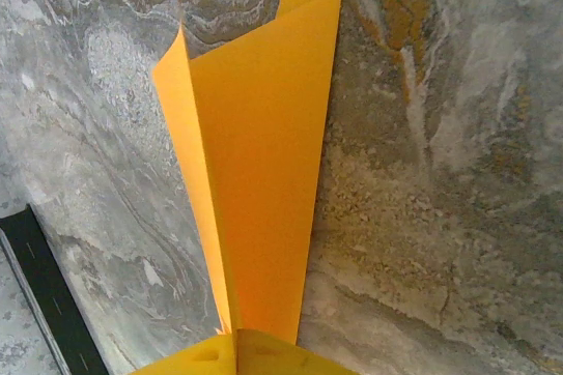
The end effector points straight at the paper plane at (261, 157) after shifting 0.006 meters right and 0.038 meters up.
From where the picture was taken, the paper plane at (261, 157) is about 0.101 meters away.
